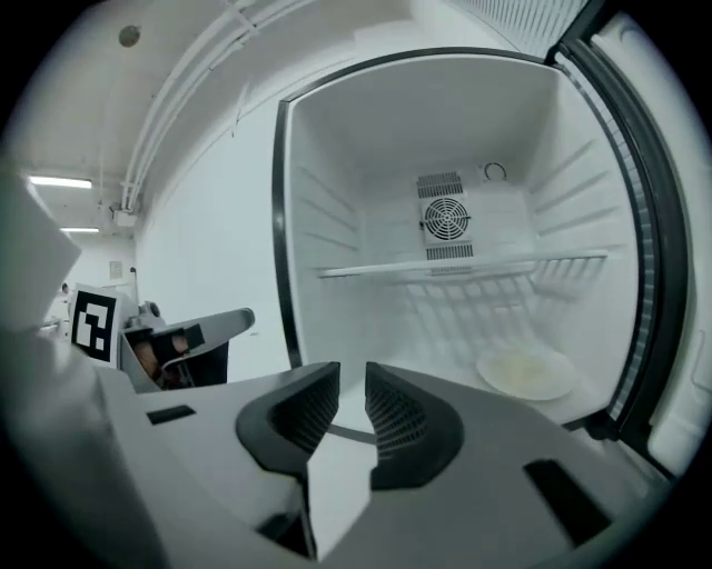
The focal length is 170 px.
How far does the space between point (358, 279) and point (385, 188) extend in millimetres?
201

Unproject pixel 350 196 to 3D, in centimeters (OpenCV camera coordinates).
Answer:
(-1.1, -16.8, 30.5)

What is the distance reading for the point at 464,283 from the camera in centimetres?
29.0

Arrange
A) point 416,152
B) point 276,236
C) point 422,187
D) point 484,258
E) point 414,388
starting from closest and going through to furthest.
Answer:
point 414,388
point 484,258
point 276,236
point 416,152
point 422,187

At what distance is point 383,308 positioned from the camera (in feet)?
1.139

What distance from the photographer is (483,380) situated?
0.582 feet

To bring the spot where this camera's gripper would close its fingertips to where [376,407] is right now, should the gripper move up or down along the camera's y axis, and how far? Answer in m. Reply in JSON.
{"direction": "down", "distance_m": 0.025}

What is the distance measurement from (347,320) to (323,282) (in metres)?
0.083

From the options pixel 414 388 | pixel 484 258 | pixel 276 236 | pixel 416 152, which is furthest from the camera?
pixel 416 152

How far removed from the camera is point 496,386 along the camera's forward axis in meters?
0.152

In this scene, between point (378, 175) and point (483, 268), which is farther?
point (378, 175)

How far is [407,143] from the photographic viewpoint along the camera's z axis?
236 millimetres

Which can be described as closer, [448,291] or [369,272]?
[369,272]

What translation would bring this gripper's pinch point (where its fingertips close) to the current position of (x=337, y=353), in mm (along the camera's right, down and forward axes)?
(-19, 45, 113)

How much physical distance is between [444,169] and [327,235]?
0.906 ft

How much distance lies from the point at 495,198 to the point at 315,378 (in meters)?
0.397

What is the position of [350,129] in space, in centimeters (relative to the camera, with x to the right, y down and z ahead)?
(-0.8, -23.3, 20.3)

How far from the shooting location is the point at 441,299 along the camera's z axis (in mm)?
307

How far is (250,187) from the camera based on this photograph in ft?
2.040

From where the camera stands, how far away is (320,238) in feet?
0.679

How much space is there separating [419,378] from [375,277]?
275 millimetres

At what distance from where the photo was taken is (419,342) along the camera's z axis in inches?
12.74

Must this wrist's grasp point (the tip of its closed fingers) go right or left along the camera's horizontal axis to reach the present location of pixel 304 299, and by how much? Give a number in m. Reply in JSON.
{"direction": "left", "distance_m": 0.048}

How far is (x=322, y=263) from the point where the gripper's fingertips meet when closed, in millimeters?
131

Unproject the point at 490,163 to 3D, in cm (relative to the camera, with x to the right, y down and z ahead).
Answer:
(26.9, -23.9, 24.2)

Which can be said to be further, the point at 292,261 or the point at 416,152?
the point at 416,152

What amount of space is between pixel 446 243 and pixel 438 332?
0.175 m
